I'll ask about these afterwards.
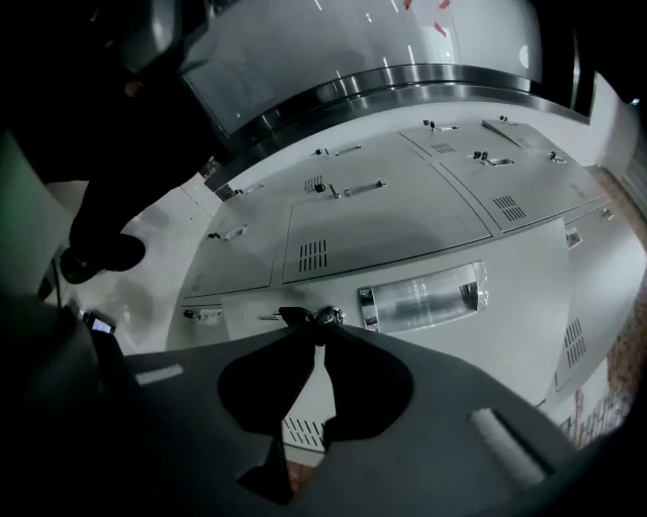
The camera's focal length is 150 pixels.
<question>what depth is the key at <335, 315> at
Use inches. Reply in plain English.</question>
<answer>From the viewpoint of this photo, the key at <335, 315> is 4.9 in away.</answer>
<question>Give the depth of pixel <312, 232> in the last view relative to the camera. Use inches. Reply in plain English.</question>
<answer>Looking through the camera, pixel <312, 232> in the last view is about 13.7 in away.</answer>
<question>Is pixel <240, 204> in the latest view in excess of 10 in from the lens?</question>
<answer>Yes</answer>
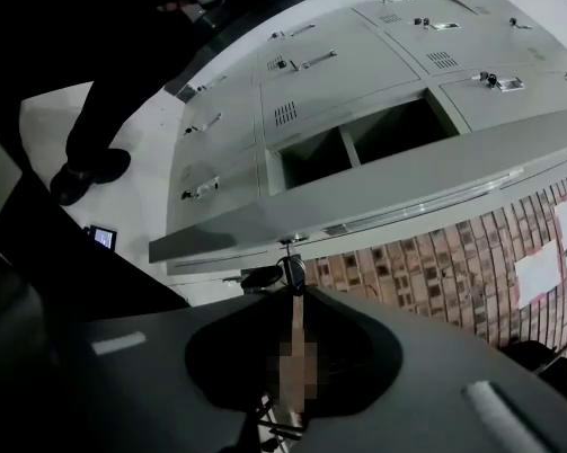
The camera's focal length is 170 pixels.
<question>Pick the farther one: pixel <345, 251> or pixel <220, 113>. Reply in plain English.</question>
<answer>As for pixel <345, 251> and pixel <220, 113>, the farther away is pixel <220, 113>.</answer>
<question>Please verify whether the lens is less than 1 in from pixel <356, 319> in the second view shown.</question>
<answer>No</answer>
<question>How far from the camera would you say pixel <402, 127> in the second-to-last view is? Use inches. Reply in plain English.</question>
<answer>Pixel <402, 127> in the second-to-last view lies at roughly 20.6 in from the camera.</answer>
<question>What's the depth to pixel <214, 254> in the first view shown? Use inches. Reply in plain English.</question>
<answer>The range from the camera to pixel <214, 254> in the first view shown is 18.7 in.</answer>
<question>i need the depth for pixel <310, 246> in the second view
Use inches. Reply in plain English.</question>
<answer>The distance from the camera to pixel <310, 246> in the second view comes out to 12.9 in.</answer>
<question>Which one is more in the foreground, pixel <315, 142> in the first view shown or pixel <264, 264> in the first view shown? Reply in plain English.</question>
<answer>Of pixel <315, 142> in the first view shown and pixel <264, 264> in the first view shown, the camera is closer to pixel <264, 264> in the first view shown.</answer>
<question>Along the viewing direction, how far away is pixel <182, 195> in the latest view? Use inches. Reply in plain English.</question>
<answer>The camera is separated from pixel <182, 195> in the latest view by 21.4 in.</answer>
